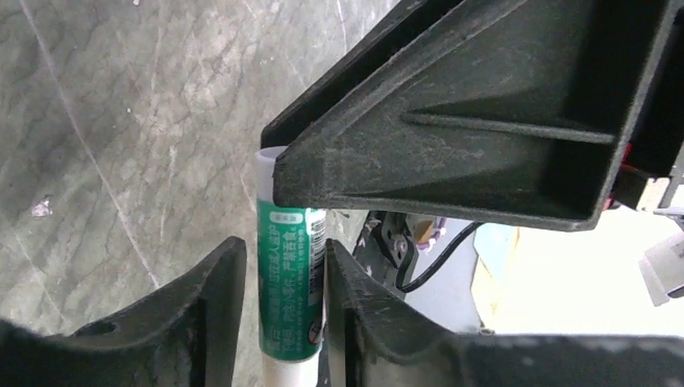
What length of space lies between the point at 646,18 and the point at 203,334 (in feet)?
0.36

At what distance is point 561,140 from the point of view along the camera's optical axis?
0.12 m

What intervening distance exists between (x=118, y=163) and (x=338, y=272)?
4.95 inches

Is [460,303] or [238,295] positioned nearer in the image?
[238,295]

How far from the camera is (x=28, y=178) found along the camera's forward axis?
6.07 inches

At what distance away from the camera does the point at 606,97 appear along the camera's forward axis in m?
0.11

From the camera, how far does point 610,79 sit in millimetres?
108

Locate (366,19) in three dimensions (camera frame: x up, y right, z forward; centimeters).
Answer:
(14.7, 2.0, 38.2)

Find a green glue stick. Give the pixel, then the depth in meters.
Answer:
[291, 284], 0.120 meters

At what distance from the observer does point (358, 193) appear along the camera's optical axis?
11.2 cm

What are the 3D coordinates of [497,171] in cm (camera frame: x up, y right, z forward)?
(0.6, 4.0, 11.9)

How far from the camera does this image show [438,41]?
101mm

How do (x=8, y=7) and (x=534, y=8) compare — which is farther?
(x=8, y=7)

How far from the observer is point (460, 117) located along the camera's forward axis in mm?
109

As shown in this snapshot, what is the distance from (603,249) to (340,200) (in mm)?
1479

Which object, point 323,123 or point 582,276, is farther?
point 582,276

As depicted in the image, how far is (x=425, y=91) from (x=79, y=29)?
14.3 centimetres

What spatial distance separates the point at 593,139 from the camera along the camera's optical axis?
0.357 ft
